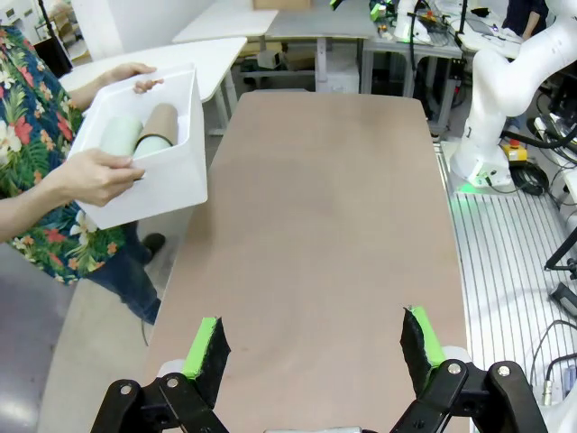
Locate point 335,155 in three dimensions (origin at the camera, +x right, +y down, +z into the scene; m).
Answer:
(0.121, -0.177, 0.842)

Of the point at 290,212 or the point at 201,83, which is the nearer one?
the point at 290,212

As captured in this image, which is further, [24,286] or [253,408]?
[24,286]

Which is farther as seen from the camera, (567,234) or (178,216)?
(178,216)

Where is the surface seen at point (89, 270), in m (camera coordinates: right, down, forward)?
(-0.496, 0.117, 0.701)

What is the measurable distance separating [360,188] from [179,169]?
433 millimetres

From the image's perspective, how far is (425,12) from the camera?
6.341 feet

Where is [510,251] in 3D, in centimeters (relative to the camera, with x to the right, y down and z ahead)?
(62.4, 8.0, 77.7)

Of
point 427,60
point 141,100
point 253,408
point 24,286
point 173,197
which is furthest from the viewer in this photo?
point 427,60

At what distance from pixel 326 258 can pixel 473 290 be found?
0.406 m

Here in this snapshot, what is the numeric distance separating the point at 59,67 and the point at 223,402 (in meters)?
2.241

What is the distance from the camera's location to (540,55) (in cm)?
54.3

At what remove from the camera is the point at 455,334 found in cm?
53.3

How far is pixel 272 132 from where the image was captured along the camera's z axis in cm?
92.1

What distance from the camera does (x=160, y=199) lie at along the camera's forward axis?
1.781ft

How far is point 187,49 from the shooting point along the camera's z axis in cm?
144.0

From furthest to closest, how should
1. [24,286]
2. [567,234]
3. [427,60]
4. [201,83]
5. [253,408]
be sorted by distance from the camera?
[427,60] → [24,286] → [201,83] → [567,234] → [253,408]

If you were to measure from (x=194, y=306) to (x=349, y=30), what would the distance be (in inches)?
70.16

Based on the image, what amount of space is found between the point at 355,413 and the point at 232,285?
33.7 cm

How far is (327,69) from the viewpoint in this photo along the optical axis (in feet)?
6.534

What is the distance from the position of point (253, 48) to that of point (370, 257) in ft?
6.929

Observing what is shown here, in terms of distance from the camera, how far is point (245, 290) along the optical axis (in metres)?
0.627

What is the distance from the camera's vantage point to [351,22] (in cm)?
178.6
